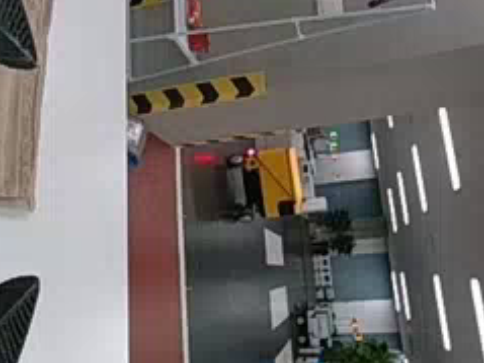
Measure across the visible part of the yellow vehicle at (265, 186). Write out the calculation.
Actual size: about 72.6 cm
Edges: (261, 152), (269, 218)
Apparent size = sqrt((269 - 261)^2 + (218 - 152)^2) = 66 px
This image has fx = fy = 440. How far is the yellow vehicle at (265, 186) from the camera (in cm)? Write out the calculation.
Distance = focal length * actual size / apparent size = 440 * 72.6 / 66 = 484.0 cm
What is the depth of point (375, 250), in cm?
1135.6
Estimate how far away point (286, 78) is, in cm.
218.3
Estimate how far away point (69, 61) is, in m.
0.493
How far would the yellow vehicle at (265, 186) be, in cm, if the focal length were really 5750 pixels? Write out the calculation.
Distance = focal length * actual size / apparent size = 5750 * 72.6 / 66 = 6325.0 cm
